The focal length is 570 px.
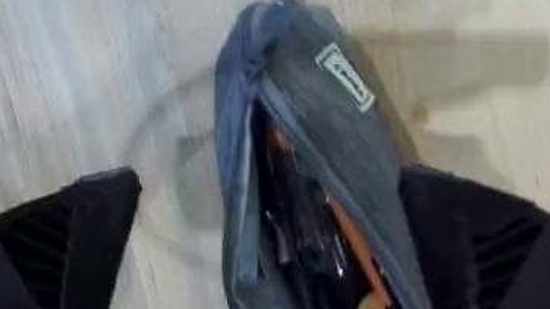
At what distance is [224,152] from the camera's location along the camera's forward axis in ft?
0.93

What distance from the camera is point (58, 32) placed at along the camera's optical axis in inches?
13.99

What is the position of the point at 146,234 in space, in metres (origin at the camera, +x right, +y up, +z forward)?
(-0.085, -0.053, 0.379)

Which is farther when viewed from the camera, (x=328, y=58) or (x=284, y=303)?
(x=284, y=303)

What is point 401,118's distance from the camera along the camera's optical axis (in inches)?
13.64

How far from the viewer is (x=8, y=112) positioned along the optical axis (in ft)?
1.22

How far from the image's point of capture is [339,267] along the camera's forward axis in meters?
0.34

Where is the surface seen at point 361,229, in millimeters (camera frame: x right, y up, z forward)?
(40, -35, 269)

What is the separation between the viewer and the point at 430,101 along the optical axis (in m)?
0.34

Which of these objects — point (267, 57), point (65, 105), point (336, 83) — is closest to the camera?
point (267, 57)

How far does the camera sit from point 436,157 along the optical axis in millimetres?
349

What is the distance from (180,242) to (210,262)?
2.4cm

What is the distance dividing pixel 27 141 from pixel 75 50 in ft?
0.23

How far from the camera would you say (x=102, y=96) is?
0.36 m

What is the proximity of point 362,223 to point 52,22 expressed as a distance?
0.23m

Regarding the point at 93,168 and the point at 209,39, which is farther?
the point at 93,168

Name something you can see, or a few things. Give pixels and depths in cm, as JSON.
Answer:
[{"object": "grey-blue fabric pouch", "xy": [309, 206], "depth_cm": 33.1}]
